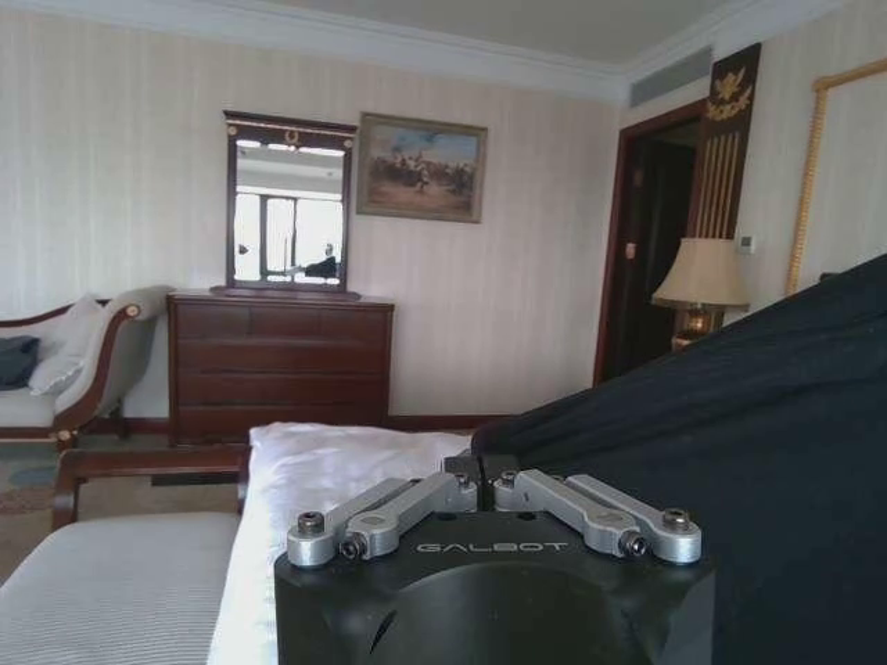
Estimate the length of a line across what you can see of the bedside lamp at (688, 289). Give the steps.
True size ≈ 38.6 cm
Opposite edges: (657, 304), (737, 267)
Size in pixels = √((737 - 657)² + (304 - 267)²) = 88 px
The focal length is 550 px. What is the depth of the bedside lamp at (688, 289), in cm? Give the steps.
Distance from the camera = focal length × true size / size in pixels = 550 × 38.6 / 88 = 241.2 cm
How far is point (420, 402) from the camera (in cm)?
366.9
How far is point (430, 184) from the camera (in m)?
3.454
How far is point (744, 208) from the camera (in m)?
2.644
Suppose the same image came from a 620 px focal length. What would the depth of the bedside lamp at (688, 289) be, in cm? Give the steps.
Distance from the camera = focal length × true size / size in pixels = 620 × 38.6 / 88 = 272.0 cm
